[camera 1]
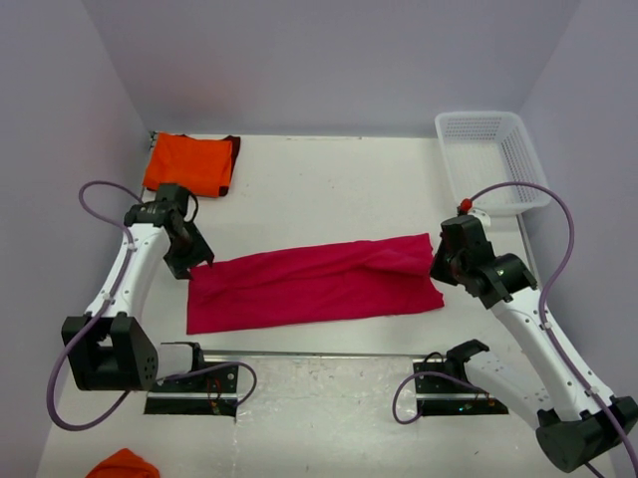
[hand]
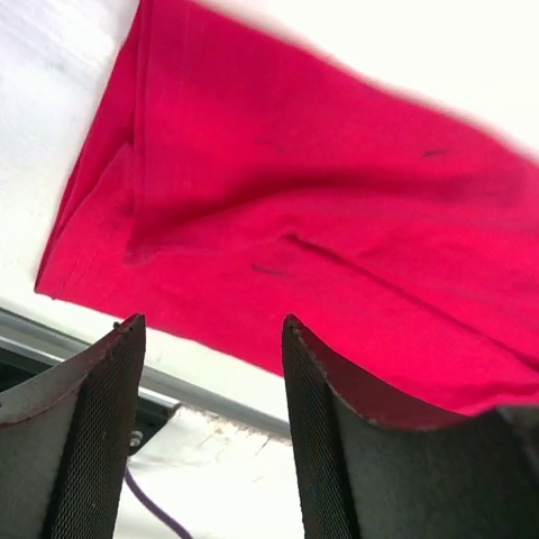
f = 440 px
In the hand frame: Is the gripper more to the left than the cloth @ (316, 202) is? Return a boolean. true
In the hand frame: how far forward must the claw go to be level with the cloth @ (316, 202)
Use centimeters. 10.1cm ahead.
